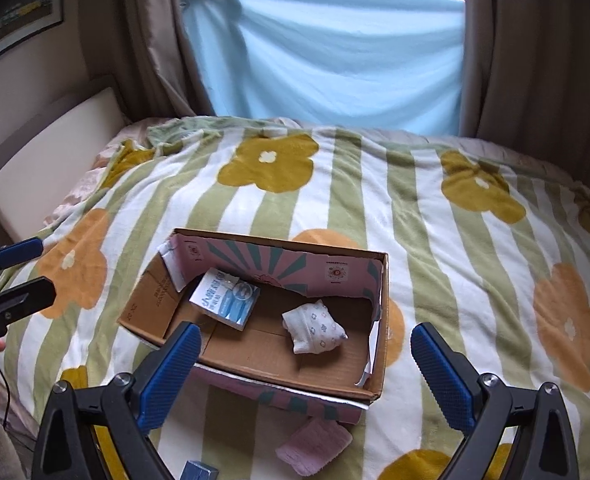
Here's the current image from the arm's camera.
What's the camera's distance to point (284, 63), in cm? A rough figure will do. ~84cm
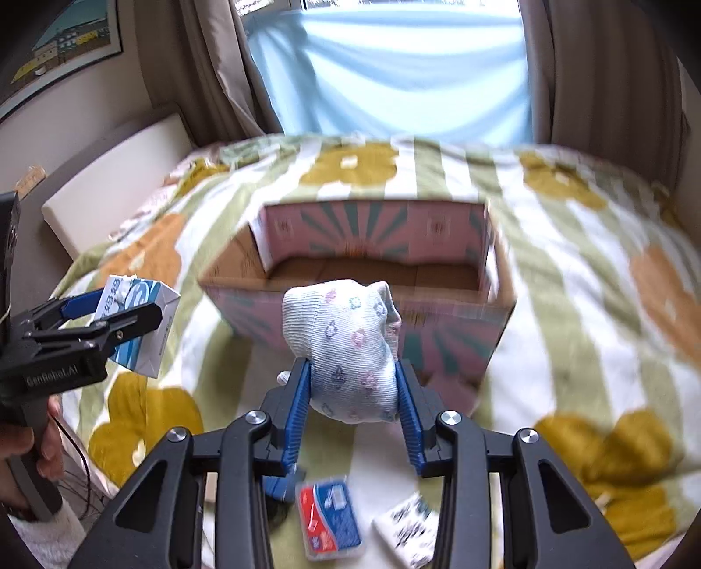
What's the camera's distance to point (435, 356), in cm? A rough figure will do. ~24cm
